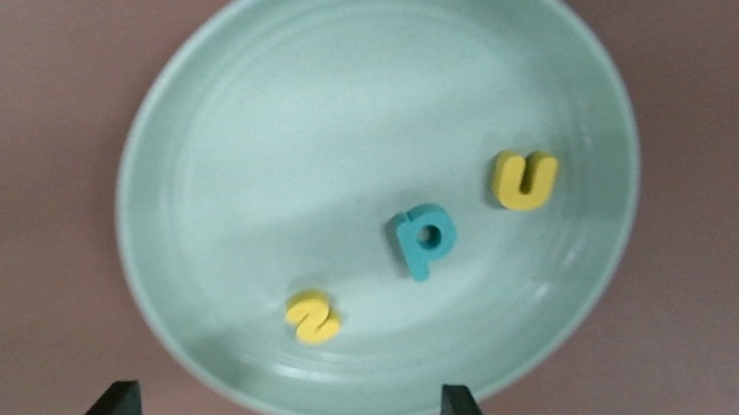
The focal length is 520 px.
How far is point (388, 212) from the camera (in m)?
0.219
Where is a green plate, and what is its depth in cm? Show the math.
Position in the image: (233, 85)
Endpoints: (118, 188), (637, 188)
Size in pixels = 637 - 118 = 519 px
Actual size ≈ 19.6 cm
Distance from the camera = focal length · actual size / size in pixels = 520 · 19.6 / 519 = 19.6 cm
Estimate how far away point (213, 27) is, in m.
0.162
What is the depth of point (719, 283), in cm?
25.8
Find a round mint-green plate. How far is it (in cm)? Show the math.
Position in the image: (233, 127)
Endpoints: (118, 188), (637, 188)
Size in pixels = 637 - 118 = 519 px
Actual size ≈ 19.6 cm
Distance from the camera = focal length · actual size / size in pixels = 520 · 19.6 / 519 = 19.6 cm
